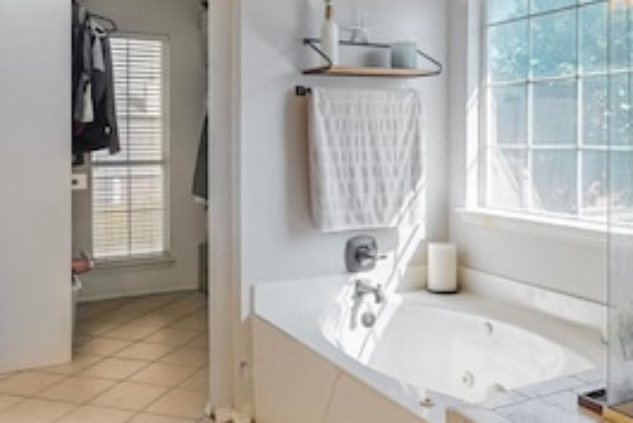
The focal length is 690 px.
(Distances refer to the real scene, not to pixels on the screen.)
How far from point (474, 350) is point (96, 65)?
254cm

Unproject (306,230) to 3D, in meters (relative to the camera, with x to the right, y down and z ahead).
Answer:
(-0.04, 0.07, 3.18)

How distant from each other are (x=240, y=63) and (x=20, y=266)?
1603 millimetres

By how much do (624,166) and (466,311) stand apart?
1405 mm

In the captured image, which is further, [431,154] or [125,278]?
[125,278]

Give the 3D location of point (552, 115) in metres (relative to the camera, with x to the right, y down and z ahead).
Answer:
(1.07, -0.44, 3.07)

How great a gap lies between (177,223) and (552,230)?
3048mm

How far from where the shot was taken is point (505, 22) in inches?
128

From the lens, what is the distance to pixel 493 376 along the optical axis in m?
2.99

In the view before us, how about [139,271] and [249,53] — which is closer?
[249,53]

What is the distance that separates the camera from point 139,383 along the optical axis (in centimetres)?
356

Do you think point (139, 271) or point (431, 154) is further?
point (139, 271)

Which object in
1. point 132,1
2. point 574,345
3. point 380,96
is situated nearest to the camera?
point 574,345

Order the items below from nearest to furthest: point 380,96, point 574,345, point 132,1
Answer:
point 574,345 < point 380,96 < point 132,1

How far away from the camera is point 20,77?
349 cm

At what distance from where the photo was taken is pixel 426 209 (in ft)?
11.6

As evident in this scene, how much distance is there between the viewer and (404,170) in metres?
3.35

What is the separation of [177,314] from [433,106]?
90.8 inches

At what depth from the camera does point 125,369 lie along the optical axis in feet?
12.3

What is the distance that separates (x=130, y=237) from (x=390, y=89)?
2.57 meters

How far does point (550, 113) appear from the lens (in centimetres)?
307

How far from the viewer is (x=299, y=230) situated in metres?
3.17

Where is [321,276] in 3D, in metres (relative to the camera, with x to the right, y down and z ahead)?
(0.03, 0.28, 3.23)
